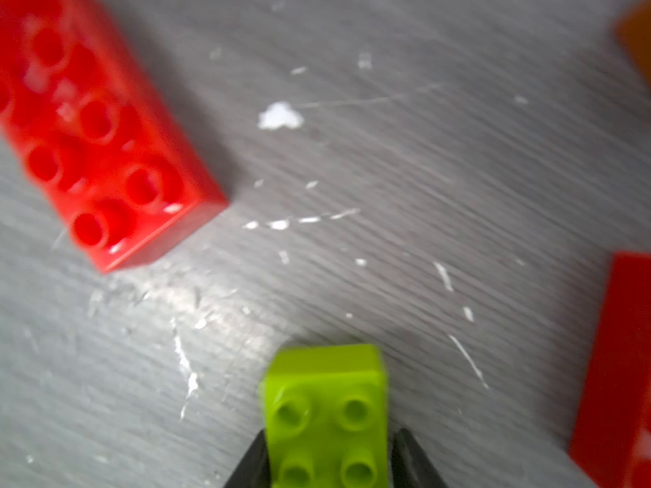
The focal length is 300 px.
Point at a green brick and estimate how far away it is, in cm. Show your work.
Position in the image: (326, 385)
Opposite edges: (267, 441), (386, 440)
Apparent span = √((386 - 267)² + (441 - 440)²) = 119 px
Physical span ≈ 3.1 cm
Distance from the camera = focal length · physical span / apparent span = 300 · 3.1 / 119 = 7.8 cm
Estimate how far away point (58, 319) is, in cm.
9.5
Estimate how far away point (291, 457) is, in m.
0.076
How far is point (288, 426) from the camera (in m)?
0.076
